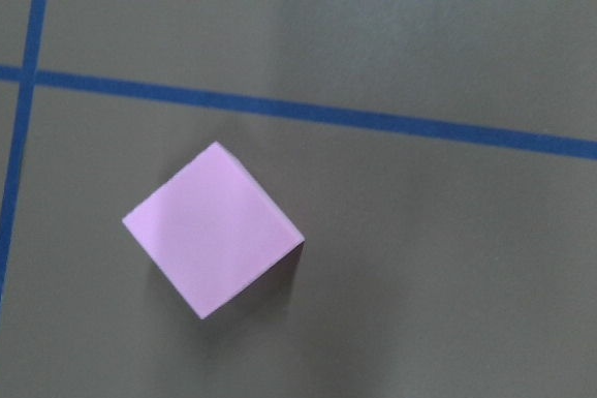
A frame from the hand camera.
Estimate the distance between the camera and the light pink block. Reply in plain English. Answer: Close to 0.234 m.
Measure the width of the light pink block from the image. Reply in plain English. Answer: roughly 0.064 m
